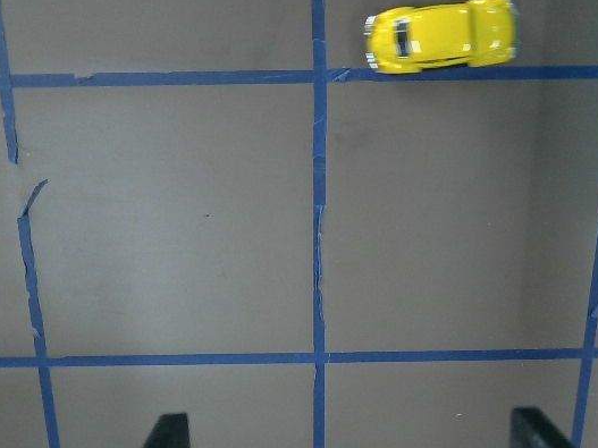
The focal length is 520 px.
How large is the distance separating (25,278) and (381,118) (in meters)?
0.328

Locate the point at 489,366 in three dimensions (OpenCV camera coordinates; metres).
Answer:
(0.171, 0.128, 0.464)

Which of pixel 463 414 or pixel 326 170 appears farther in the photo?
pixel 463 414

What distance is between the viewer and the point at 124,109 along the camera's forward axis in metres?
0.417

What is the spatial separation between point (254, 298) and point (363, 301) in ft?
0.309

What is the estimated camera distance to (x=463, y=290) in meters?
0.448

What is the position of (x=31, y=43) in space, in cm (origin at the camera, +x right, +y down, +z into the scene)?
(-20.5, -13.8, 40.7)

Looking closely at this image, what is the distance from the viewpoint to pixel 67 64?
1.345ft

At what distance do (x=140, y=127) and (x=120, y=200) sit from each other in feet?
0.204

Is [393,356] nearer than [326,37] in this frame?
No

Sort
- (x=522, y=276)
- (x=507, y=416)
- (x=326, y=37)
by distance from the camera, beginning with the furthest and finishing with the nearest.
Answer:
1. (x=507, y=416)
2. (x=522, y=276)
3. (x=326, y=37)

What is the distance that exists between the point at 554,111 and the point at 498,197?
7.9cm

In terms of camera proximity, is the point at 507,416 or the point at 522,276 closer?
the point at 522,276

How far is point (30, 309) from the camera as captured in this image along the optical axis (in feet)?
1.506

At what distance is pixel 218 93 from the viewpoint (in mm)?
413

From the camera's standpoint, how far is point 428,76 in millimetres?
408

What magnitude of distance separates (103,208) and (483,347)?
34.8 centimetres

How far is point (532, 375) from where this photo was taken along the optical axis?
0.466 meters

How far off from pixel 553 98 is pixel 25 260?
452 millimetres

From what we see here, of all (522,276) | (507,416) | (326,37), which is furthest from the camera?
(507,416)

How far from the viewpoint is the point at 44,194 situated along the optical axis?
1.426 ft

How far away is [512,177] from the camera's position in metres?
0.424

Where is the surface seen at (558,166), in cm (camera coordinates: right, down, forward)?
(21.1, -4.7, 42.1)
